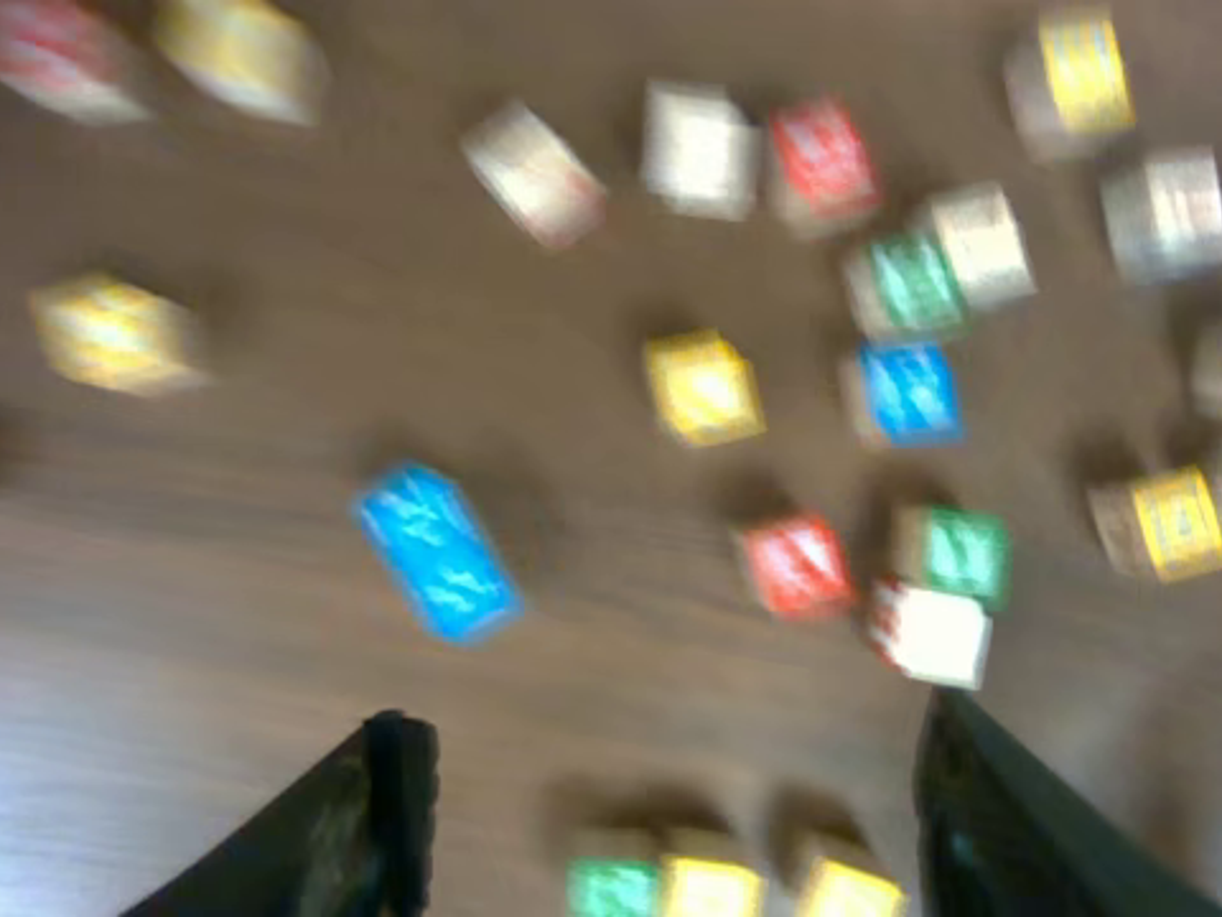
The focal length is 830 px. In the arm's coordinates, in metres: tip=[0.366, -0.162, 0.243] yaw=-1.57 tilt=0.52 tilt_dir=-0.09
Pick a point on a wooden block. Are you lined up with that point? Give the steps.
Wooden block: at (123, 345)
Going straight down, the gripper lands at: (611, 579)
Gap right in the image ≈ -0.190 m
Gap up in the image ≈ 0.090 m
Image right, in the arm's axes = (cos(yaw), sin(yaw)) = (cos(-1.57), sin(-1.57)) = (0.001, -1.000)
Image up, in the arm's axes = (-sin(yaw), cos(yaw)) = (1.000, 0.001)
Move = gap right × image right + gap up × image up = -0.190 × (0.001, -1.000) + 0.090 × (1.000, 0.001) = (0.090, 0.190) m
Goal = tip + move = (0.366, -0.162) + (0.090, 0.190) = (0.456, 0.028) m
Length of the move = √(0.090² + 0.190²) = 0.210 m
Lined up (within 0.02 m)? 0.210 ≥ 0.02, so no
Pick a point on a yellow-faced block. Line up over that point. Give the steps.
Yellow-faced block: at (1182, 531)
Going straight down, the gripper lands at: (611, 579)
Gap right in the image ≈ 0.229 m
Gap up in the image ≈ 0.024 m
Image right, in the arm's axes = (cos(yaw), sin(yaw)) = (cos(-1.57), sin(-1.57)) = (0.001, -1.000)
Image up, in the arm's axes = (-sin(yaw), cos(yaw)) = (1.000, 0.001)
Move = gap right × image right + gap up × image up = 0.229 × (0.001, -1.000) + 0.024 × (1.000, 0.001) = (0.024, -0.229) m
Goal = tip + move = (0.366, -0.162) + (0.024, -0.229) = (0.390, -0.391) m
Length of the move = √(0.024² + (-0.229)²) = 0.230 m
Lined up before the move (within 0.02 m)? 0.230 ≥ 0.02, so no
